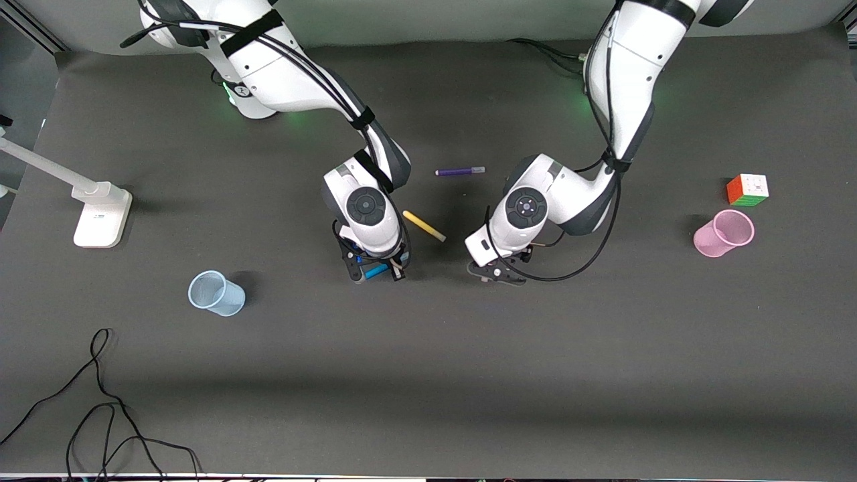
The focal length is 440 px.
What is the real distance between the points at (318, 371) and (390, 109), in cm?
73.5
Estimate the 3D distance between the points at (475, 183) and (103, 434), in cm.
103.0
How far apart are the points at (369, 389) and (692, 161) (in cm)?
101.8
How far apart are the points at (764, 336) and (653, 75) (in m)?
0.72
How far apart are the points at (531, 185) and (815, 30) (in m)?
1.24
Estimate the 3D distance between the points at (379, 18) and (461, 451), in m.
1.17
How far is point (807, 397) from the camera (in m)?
0.94
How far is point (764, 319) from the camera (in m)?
1.00
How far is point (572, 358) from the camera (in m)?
1.00
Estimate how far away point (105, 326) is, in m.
1.07
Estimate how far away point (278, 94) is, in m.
0.69
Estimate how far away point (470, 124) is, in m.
1.22
